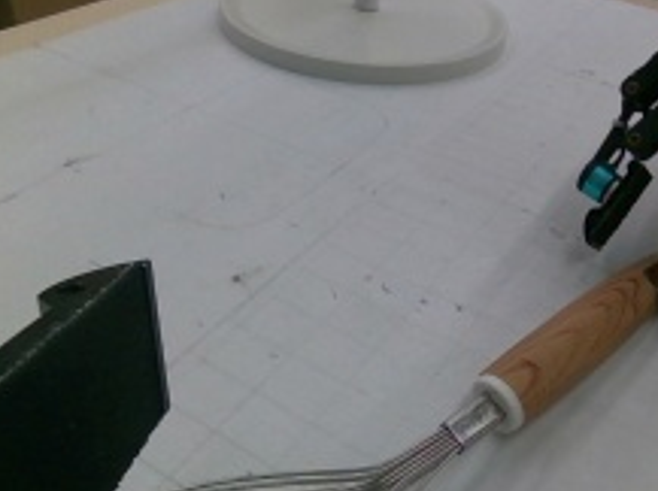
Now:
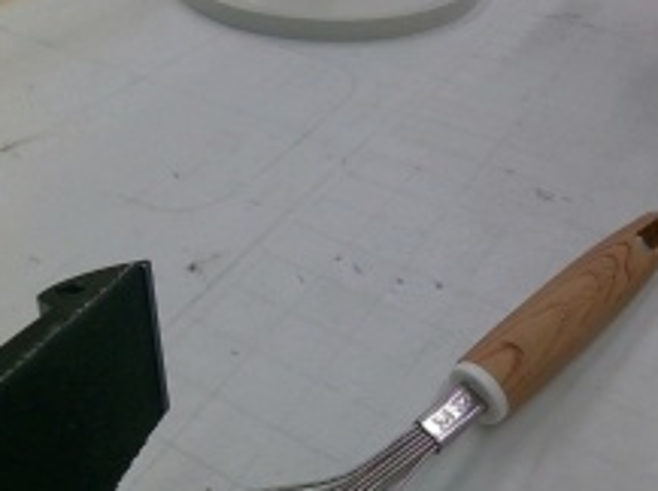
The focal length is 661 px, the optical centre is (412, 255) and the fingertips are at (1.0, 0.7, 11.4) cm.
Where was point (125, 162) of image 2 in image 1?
[177, 182]
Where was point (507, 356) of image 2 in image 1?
[526, 372]
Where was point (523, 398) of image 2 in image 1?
[537, 411]
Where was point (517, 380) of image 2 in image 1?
[533, 394]
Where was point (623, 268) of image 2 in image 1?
[630, 302]
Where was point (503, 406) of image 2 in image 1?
[519, 416]
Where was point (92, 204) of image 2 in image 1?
[146, 218]
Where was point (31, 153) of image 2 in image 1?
[92, 169]
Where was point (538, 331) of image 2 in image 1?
[554, 352]
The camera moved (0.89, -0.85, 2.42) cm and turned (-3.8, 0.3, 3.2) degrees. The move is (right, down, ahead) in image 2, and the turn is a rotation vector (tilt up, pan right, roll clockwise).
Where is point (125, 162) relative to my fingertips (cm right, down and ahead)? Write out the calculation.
Match in image 1: (177, 182)
Lens distortion: small
Without the rotation = (177, 182) rotated by (3.8, -0.3, -3.2) degrees = (166, 151)
Parallax in x = 166 - 125 = 41 px
Pixels from centre = 166 - 412 = -246 px
Depth = (focal length * move right - pixels from centre * move ahead) / parallax = (661 * 0.89 - (-246) * 2.42) / 41 = (588.29 - (-595.32)) / 41 = 1183.61 / 41 = 28.9 cm
Right of the camera = (x - centre x) * depth / focal length = (125 - 412) * 28.9 / 661 = -12.5 cm
Down from the camera = (y - centre y) * depth / focal length = (162 - 255) * 28.9 / 661 = -4.1 cm
Offset = (right, down, depth) - fingertips = (-12.5, -4.1, 28.9) - (1.0, 0.7, 11.4) = (-13.5, -4.8, 17.5) cm
Between the fingers? no
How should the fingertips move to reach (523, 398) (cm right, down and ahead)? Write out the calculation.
Match in image 1: (537, 411)
Lens distortion: small
Without the rotation = (537, 411) rotated by (3.8, -0.3, -3.2) degrees = (539, 358)
Parallax in y = 358 - 398 = -40 px
Pixels from centre = 358 - 255 = 103 px
Depth = (focal length * move down - pixels from centre * move ahead) / parallax = (661 * (-0.85) - 103 * 2.42) / (-40) = (-561.85 - 249.26) / (-40) = -811.11 / (-40) = 20.3 cm
Right of the camera = (x - centre x) * depth / focal length = (523 - 412) * 20.3 / 661 = 3.4 cm
Down from the camera = (y - centre y) * depth / focal length = (398 - 255) * 20.3 / 661 = 4.4 cm
Offset = (right, down, depth) - fingertips = (3.4, 4.4, 20.3) - (1.0, 0.7, 11.4) = (2.4, 3.7, 8.9) cm
Between the fingers? no
